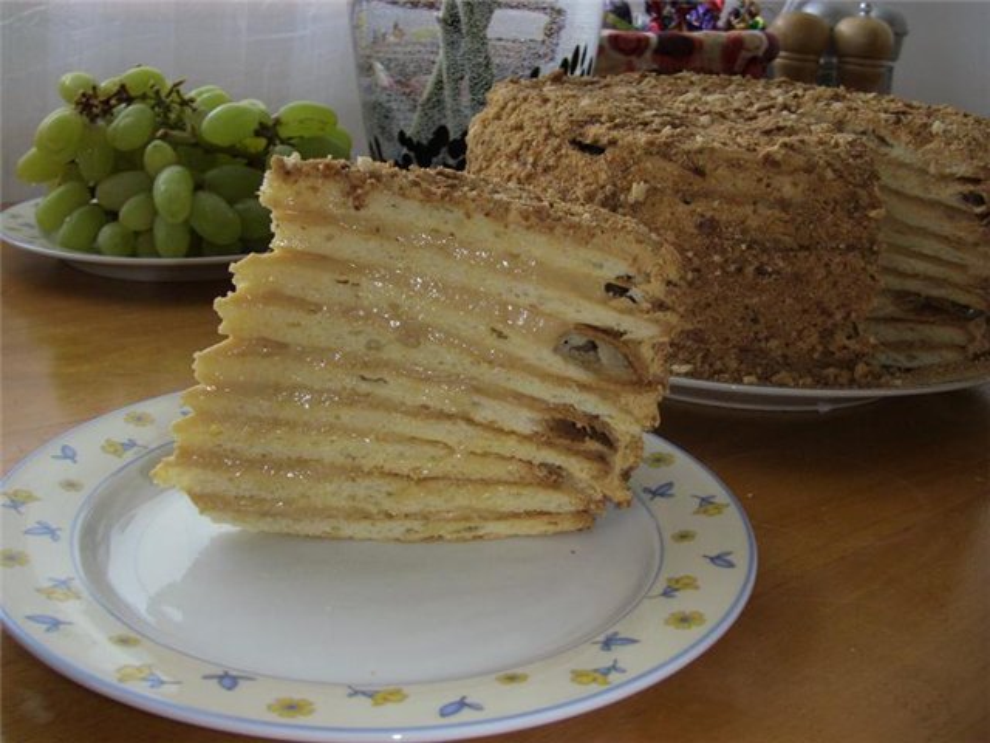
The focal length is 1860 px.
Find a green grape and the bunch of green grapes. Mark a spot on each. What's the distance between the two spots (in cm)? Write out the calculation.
Green grape: pixel (229, 124), depth ~ 85.5 cm
Bunch of green grapes: pixel (166, 166), depth ~ 84.6 cm
Gap across the image ~ 3.4 cm
Depth gap = 85.5 - 84.6 = 0.9 cm
Straight-line distance = sqrt(gap across the image**2 + depth gap**2) = sqrt(3.4**2 + 0.9**2) = 3.5 cm
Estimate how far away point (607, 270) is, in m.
0.634
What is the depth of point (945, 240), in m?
0.785
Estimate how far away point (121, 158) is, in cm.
86.5
